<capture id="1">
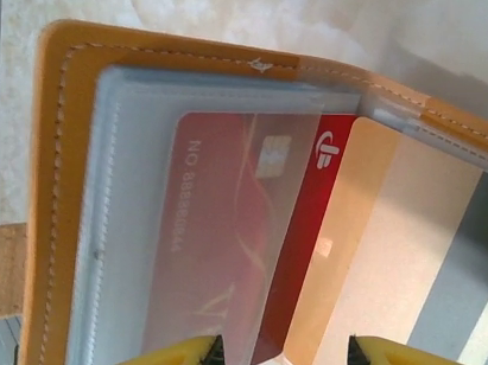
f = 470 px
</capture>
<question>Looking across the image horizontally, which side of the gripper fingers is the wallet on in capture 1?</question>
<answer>left</answer>
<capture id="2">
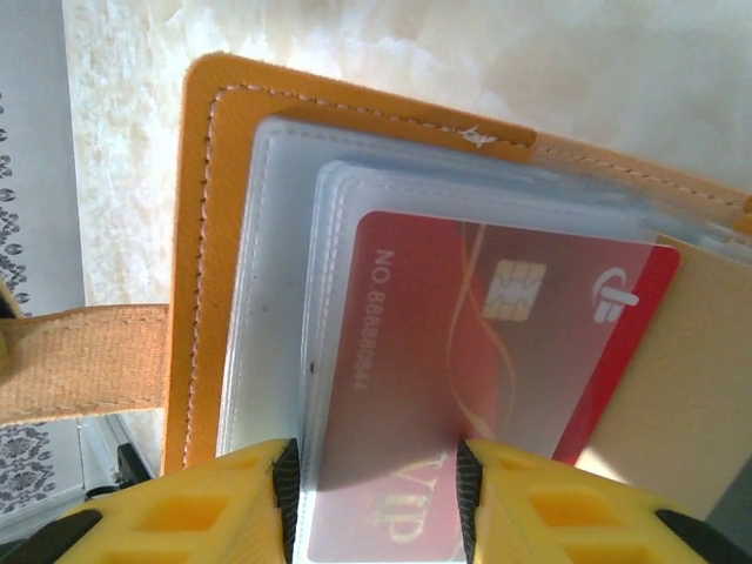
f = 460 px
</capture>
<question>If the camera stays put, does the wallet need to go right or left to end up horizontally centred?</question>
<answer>right</answer>
